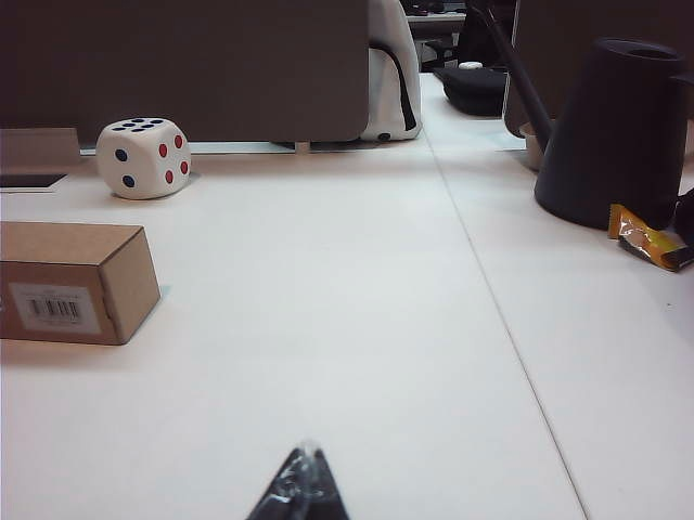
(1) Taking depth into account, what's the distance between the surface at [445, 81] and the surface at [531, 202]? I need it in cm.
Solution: 52.2 cm
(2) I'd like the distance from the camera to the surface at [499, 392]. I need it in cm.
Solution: 31.3 cm
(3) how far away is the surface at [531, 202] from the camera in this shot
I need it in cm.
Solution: 57.6 cm
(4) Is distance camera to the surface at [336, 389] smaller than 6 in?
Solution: No
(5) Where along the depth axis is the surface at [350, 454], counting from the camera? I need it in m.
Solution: 0.274 m
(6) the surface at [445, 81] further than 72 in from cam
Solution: No
